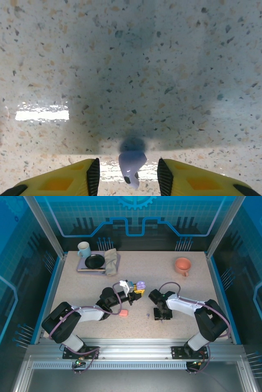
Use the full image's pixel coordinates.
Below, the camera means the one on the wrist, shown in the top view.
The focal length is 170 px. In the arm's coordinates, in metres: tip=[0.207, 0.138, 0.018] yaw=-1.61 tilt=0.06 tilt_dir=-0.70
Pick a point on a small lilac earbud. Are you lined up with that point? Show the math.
Small lilac earbud: at (132, 165)
Spot straight below the gripper: (128, 167)
Offset right in the image ≈ 0.002 m
Offset up in the image ≈ 0.001 m
Image right, in the arm's axes = (cos(yaw), sin(yaw)) = (cos(-1.61), sin(-1.61)) = (-0.039, -0.999)
Image up, in the arm's axes = (-sin(yaw), cos(yaw)) = (0.999, -0.039)
Move = offset right · image right + offset up · image up = 0.002 · (-0.039, -0.999) + 0.001 · (0.999, -0.039) = (0.001, -0.002) m
Goal = tip + move = (0.207, 0.138) + (0.001, -0.002) = (0.208, 0.136) m
Length of the move = √(0.001² + (-0.002)²) = 0.002 m
Lined up (within 0.02 m)? 0.002 < 0.02, so yes
